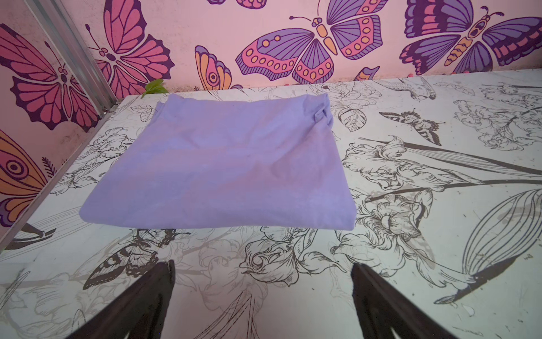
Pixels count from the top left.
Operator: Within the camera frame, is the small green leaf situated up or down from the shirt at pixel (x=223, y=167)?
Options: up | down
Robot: up
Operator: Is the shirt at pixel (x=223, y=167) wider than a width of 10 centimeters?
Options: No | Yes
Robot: Yes
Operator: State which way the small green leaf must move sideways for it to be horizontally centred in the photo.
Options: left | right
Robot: right
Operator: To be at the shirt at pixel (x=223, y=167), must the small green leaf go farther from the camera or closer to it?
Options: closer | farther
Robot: closer
